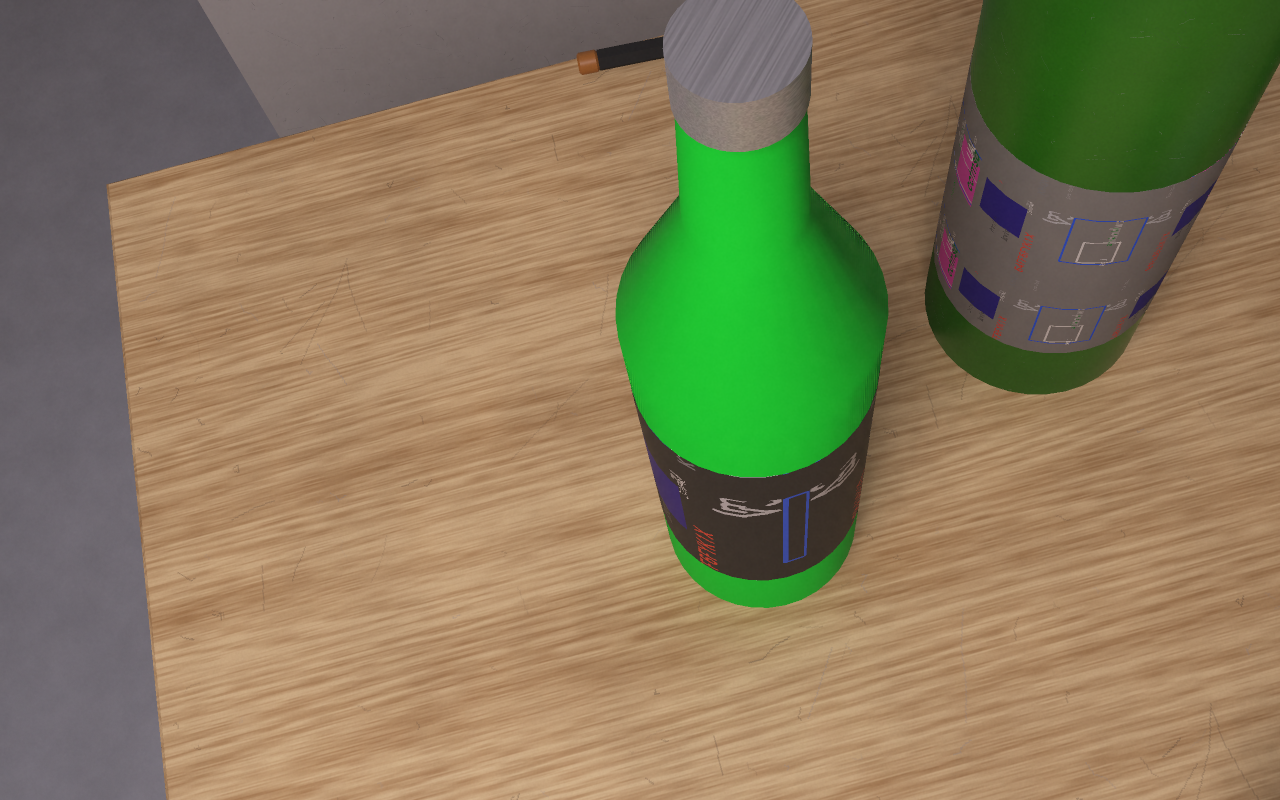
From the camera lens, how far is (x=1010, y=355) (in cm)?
52.6

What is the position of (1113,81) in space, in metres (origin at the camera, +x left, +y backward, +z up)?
(-0.129, -0.365, 0.087)

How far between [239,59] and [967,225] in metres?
0.729

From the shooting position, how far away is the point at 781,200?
0.984ft

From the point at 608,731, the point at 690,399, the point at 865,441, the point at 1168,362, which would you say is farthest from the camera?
the point at 1168,362

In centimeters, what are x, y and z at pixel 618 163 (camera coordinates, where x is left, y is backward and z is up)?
(1.0, -61.8, 10.9)

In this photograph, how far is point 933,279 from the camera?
545 mm

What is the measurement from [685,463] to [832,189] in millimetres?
243

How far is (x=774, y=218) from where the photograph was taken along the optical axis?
305mm

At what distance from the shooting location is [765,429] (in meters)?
0.358

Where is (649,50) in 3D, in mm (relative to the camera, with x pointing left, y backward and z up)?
(-4, -630, 164)

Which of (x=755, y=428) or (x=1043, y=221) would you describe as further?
(x=1043, y=221)

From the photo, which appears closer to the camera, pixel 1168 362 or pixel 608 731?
pixel 608 731

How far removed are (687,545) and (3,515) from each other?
120.1cm

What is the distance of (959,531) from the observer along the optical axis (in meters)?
0.533

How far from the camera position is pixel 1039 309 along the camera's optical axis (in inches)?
19.15

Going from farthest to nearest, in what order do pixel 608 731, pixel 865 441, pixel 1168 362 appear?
pixel 1168 362
pixel 608 731
pixel 865 441

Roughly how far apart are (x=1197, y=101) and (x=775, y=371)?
0.143 metres

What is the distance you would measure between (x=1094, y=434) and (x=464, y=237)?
0.940ft

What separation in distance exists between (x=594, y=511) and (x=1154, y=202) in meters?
0.248

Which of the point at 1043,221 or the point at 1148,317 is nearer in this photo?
the point at 1043,221

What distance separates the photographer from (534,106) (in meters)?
0.635

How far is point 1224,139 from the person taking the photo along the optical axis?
39.8 centimetres
